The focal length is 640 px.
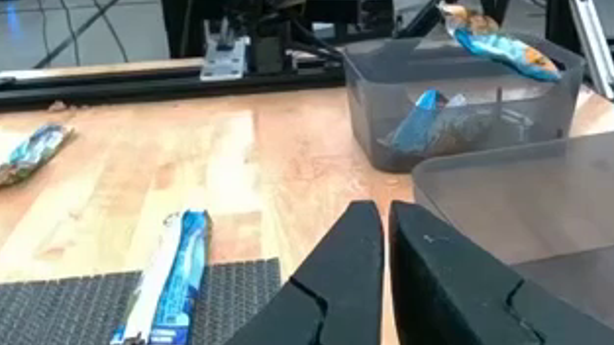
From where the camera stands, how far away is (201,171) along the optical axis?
56.1 cm

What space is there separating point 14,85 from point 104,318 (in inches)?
19.35

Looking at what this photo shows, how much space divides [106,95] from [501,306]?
2.373ft

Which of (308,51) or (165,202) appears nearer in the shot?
(165,202)

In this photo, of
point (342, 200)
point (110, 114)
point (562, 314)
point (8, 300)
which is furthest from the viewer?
point (110, 114)

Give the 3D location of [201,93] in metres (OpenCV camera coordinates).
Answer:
(-0.123, -0.093, 0.737)

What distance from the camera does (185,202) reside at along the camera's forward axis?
51.1 centimetres

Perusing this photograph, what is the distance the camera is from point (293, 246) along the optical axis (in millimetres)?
445

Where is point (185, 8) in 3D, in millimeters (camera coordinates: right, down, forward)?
(-209, -282, 1075)

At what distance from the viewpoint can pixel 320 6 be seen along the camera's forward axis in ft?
3.201

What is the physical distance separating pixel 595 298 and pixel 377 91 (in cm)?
22.9

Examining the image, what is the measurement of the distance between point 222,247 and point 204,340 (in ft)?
0.304

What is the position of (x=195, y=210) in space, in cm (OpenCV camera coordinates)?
(-8.0, 2.7, 46.4)

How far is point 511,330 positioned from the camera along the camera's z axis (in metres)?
0.065

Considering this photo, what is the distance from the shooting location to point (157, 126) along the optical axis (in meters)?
0.664

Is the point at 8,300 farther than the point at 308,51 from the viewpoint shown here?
No

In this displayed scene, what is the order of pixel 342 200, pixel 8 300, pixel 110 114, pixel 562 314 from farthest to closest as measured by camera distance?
pixel 110 114 → pixel 342 200 → pixel 8 300 → pixel 562 314

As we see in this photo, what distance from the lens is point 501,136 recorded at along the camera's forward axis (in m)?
0.548

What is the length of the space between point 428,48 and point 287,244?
0.296 meters

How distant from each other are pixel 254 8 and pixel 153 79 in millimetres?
155

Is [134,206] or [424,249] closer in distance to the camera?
[424,249]

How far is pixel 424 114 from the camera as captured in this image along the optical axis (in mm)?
523

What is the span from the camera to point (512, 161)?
0.386m
